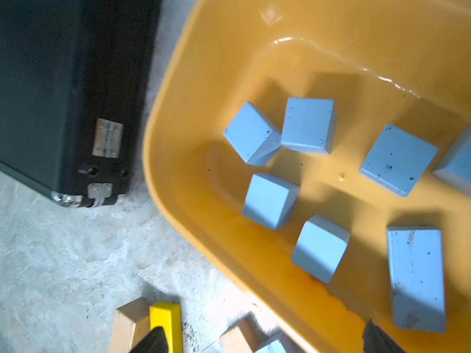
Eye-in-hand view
Is the blue brick at column 416, row 252 more or less of a hazard to an arm working on the right side of the view than to one on the left?
More.
Which way do you tap the blue block at column 399, row 157, right or left in this view, to close the gap between it and the blue cube at column 309, row 126?
Left.
A sideways reach starts at the blue brick at column 416, row 252 and ends at the blue cube at column 309, row 126. Which image direction is that, left or right?
Left.
